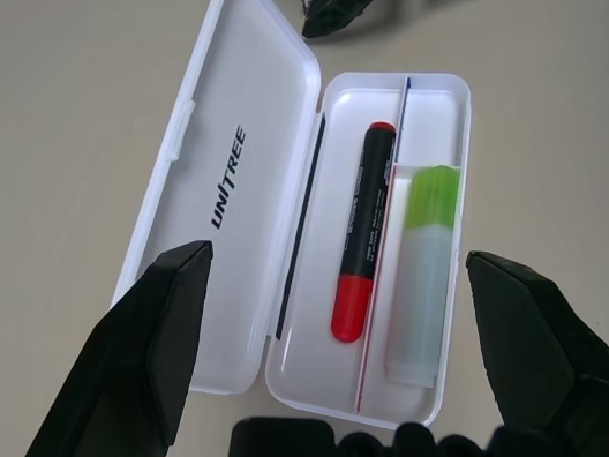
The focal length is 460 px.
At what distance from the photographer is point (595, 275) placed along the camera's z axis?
215mm

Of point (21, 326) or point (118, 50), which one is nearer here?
point (21, 326)

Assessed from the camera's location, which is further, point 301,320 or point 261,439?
point 301,320

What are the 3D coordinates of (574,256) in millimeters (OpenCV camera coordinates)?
(133, 14, 221)

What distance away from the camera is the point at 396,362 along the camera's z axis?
22.0 cm

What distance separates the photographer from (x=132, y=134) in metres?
0.329

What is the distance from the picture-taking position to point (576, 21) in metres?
0.274

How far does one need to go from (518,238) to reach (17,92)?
0.396 metres

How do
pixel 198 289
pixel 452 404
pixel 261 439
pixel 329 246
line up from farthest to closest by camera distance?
1. pixel 329 246
2. pixel 452 404
3. pixel 198 289
4. pixel 261 439

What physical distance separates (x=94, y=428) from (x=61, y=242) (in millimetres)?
272

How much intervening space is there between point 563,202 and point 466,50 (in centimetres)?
11.6

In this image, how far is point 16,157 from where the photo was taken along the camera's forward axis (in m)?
0.350

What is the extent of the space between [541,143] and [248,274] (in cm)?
17.4

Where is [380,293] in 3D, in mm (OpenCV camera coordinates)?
(39, 34, 236)

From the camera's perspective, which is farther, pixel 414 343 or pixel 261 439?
pixel 414 343

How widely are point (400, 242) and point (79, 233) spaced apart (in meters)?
0.212

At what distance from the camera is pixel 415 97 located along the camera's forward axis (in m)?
0.277

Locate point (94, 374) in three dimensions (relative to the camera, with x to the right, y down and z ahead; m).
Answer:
(-0.035, 0.024, 0.074)

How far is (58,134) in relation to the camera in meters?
0.348

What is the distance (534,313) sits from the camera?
8.7cm

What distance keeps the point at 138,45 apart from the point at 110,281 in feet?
0.643

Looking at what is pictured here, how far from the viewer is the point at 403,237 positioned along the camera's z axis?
24.2cm

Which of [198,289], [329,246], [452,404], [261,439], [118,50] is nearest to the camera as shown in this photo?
[261,439]
